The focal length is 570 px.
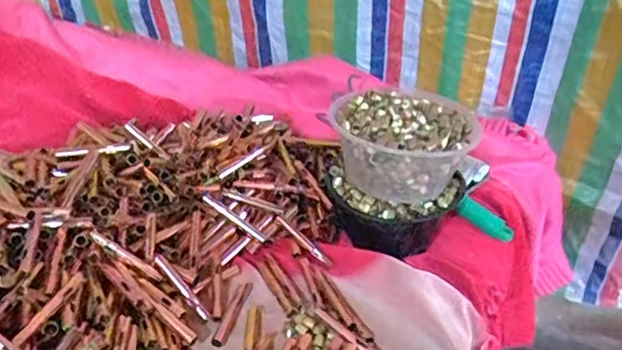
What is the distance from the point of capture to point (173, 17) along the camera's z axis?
1.03 meters

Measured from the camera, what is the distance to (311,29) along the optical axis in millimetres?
927

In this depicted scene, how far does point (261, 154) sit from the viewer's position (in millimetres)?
696

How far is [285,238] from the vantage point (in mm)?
658

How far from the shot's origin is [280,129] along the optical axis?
0.81m

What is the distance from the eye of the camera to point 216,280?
60.2 cm

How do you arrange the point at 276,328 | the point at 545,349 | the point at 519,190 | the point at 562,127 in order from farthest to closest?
the point at 545,349, the point at 562,127, the point at 519,190, the point at 276,328

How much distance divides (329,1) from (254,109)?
0.21m

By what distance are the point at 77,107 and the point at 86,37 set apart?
0.13 m

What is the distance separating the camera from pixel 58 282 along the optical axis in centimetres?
53.1

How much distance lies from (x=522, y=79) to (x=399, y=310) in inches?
18.33

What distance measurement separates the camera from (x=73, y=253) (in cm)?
55.6

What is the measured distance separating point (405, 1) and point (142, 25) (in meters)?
0.52

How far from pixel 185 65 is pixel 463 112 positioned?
1.603 ft

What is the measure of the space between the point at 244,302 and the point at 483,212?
32.5 centimetres

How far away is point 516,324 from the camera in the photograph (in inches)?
33.28

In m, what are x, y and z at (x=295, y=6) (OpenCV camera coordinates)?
(-0.024, -0.271, 0.908)

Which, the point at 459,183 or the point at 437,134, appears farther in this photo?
the point at 459,183

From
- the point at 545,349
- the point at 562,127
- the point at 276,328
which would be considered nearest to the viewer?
the point at 276,328

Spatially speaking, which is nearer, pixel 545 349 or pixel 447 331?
pixel 447 331

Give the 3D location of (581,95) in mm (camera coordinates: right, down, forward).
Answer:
(395, -116, 825)

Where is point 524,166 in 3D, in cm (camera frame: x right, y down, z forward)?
(31.9, -1.3, 84.4)

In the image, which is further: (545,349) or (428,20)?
(545,349)
